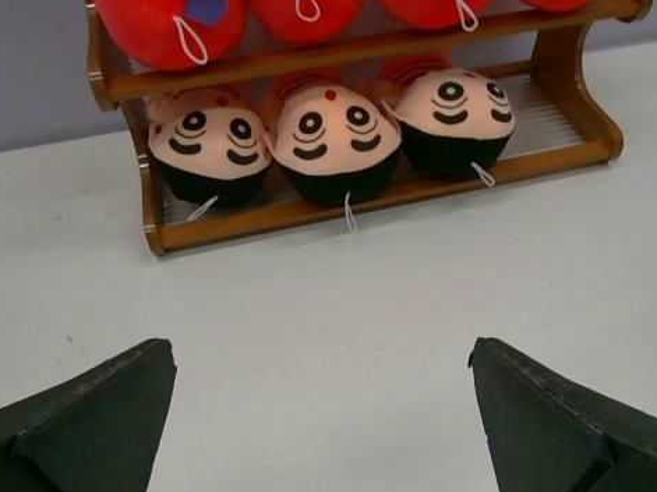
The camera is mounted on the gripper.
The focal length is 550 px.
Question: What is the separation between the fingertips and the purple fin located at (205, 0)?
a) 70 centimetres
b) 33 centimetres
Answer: b

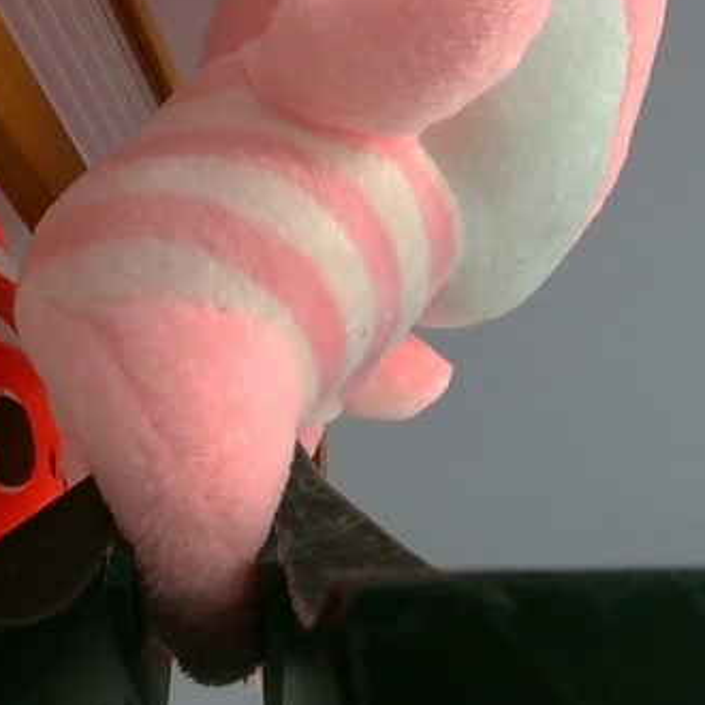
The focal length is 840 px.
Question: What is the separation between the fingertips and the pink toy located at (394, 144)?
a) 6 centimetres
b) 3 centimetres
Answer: a

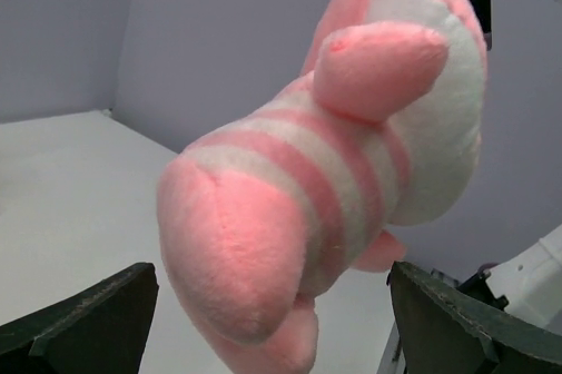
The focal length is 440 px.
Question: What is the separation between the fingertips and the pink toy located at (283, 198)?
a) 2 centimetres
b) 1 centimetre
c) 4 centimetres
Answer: c

